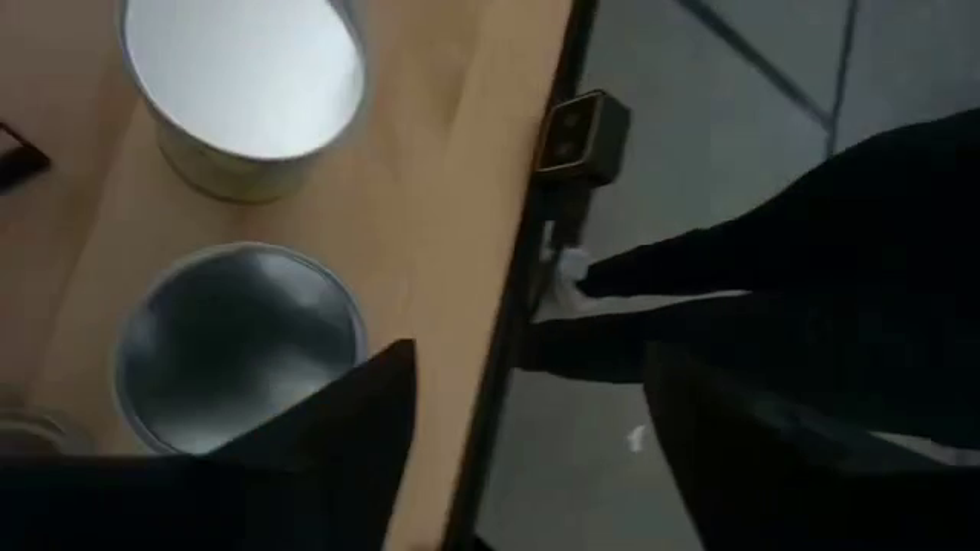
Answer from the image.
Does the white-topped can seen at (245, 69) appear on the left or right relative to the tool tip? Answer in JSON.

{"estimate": "left"}

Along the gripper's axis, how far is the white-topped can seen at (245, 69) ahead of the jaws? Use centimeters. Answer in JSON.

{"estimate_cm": 5.7}

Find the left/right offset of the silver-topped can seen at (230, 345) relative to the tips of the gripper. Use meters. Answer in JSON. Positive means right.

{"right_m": -0.084}

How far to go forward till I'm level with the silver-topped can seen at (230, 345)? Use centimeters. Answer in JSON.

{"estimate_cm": 2.6}

